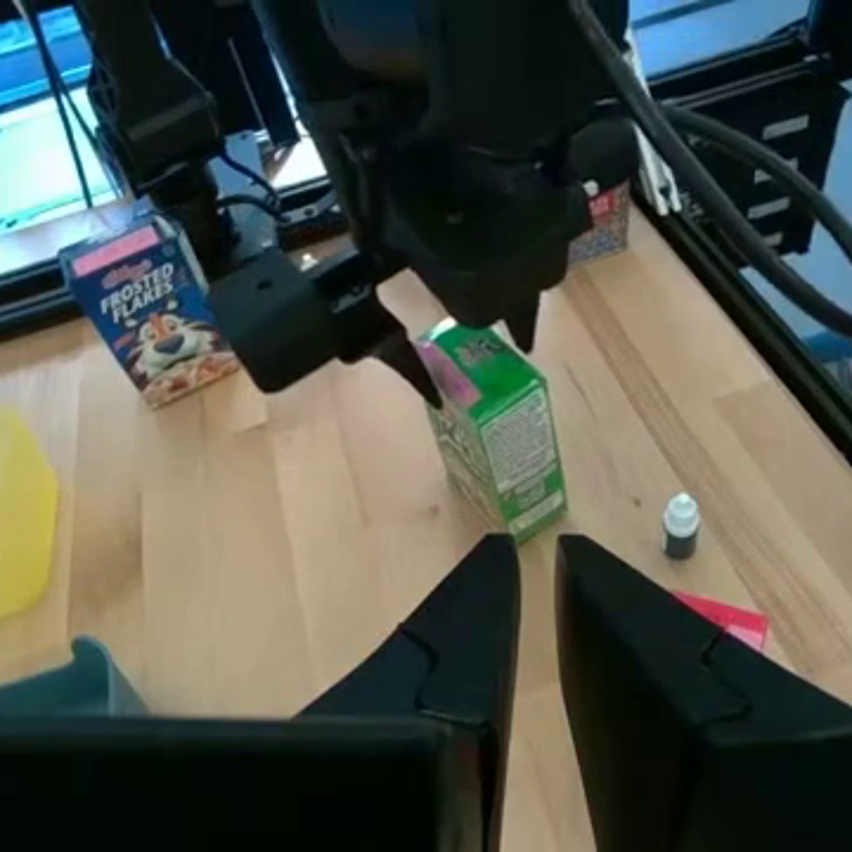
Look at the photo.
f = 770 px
Q: From this vantage point, how far off is the green carton near (491, 424)?
a. 36 centimetres
b. 64 centimetres
c. 211 centimetres
d. 117 centimetres
A: a.
Q: Is the green carton near (491, 424) on the gripper's line, within 3 centimetres?
a. Yes
b. No
A: b.
